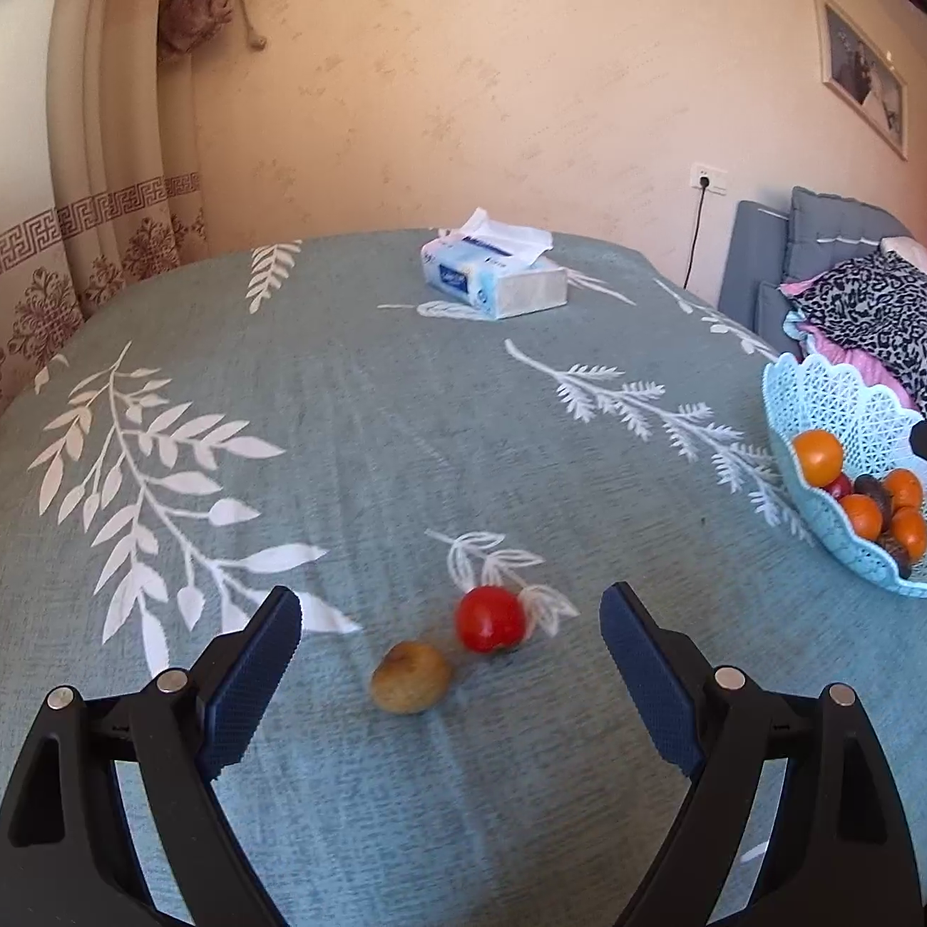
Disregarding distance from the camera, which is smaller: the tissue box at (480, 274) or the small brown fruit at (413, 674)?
small brown fruit
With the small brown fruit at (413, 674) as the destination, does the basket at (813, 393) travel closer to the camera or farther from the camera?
closer
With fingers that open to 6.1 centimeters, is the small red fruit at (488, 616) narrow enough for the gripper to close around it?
yes
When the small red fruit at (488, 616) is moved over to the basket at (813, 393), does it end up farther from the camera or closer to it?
farther
